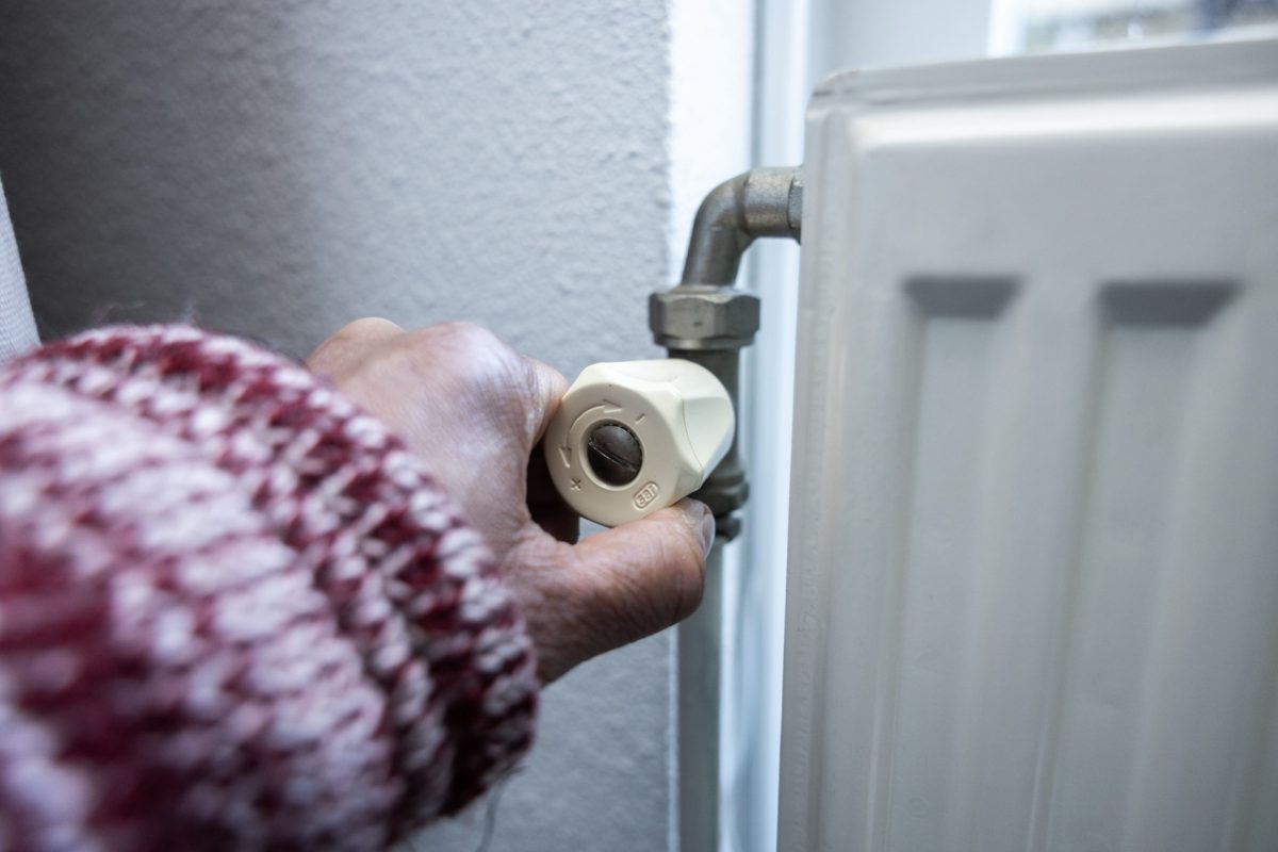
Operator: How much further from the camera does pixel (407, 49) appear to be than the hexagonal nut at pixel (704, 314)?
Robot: 5.9 cm.
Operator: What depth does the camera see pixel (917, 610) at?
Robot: 21.5 cm.
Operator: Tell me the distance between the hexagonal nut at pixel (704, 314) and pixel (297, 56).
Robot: 19.7 cm.
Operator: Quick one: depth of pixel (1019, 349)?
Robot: 19.3 cm.
